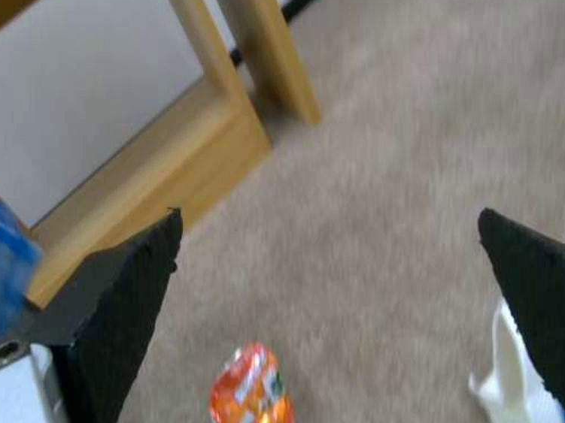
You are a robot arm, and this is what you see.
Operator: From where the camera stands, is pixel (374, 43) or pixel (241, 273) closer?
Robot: Pixel (241, 273).
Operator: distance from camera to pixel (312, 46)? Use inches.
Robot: Approx. 40.5 inches.
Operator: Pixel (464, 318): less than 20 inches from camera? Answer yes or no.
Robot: Yes.
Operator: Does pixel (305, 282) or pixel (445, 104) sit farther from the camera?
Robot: Pixel (445, 104).
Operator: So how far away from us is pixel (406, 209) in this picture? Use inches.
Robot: Approx. 17.5 inches.
